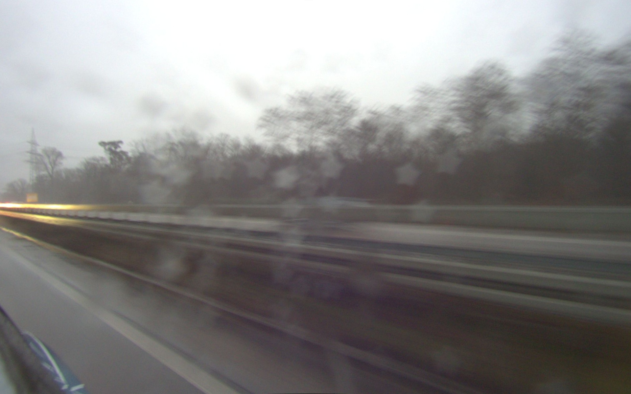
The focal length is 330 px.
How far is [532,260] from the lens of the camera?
3021 mm

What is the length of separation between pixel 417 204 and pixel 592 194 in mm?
1468

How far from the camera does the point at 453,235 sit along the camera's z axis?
352 centimetres

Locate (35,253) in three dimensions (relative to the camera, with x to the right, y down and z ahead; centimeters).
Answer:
(-799, 164, 953)

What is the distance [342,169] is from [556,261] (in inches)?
94.7

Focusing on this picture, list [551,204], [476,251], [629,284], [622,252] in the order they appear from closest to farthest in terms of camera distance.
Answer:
[629,284] → [622,252] → [551,204] → [476,251]

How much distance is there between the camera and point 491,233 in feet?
10.2

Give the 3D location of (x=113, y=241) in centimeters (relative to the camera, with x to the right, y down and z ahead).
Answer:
(-611, 139, 1018)

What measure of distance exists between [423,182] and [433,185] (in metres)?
2.78

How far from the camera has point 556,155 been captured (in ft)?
109

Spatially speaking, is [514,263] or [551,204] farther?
[514,263]

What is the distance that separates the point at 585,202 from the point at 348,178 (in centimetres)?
229

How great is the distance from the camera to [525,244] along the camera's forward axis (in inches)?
121

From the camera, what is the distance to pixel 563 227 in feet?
8.70

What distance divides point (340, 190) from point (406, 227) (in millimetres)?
1033

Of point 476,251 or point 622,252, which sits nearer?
point 622,252

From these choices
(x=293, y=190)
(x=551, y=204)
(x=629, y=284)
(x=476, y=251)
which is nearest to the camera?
(x=629, y=284)

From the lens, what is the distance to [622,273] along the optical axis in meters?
2.68

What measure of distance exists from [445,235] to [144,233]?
22.9ft

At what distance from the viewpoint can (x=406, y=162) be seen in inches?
1407

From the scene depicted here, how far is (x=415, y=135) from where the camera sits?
36087 millimetres

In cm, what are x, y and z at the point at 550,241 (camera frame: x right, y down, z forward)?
(211, 39, 288)

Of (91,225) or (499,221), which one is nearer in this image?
(499,221)
